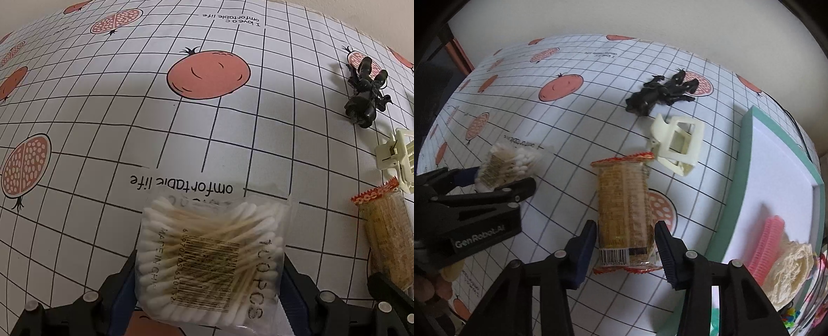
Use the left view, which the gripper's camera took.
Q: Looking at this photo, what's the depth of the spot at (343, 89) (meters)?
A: 0.170 meters
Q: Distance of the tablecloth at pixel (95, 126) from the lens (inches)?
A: 6.0 inches
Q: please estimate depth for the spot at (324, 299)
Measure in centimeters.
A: 6.3 centimeters
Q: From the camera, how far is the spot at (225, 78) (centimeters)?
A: 16.8 centimeters
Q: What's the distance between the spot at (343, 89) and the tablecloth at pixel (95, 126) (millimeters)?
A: 223 millimeters
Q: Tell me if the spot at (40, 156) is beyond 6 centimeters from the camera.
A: yes
